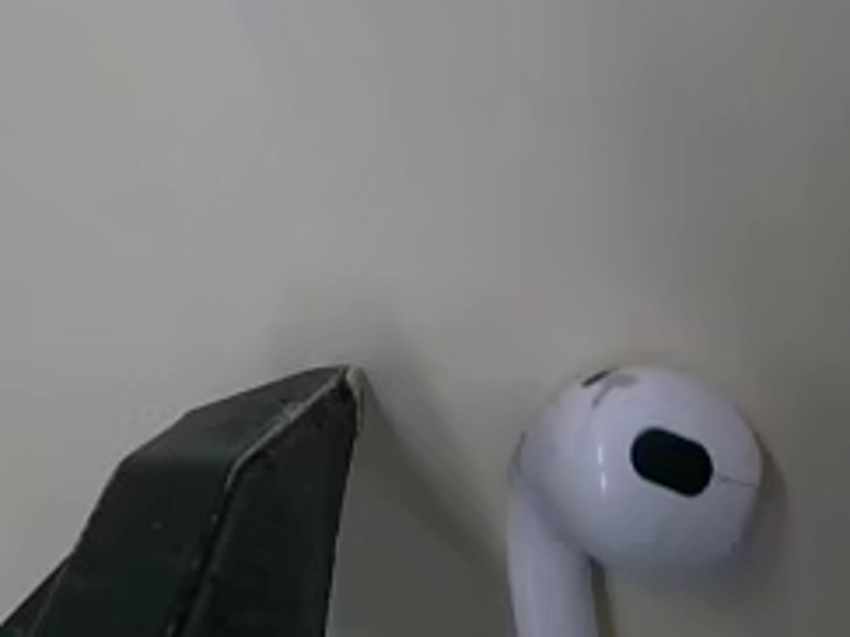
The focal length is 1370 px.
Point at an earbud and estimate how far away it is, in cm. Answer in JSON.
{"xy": [638, 463], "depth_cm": 9.5}
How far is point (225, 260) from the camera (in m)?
0.100
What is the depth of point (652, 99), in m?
0.095
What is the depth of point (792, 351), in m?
0.099
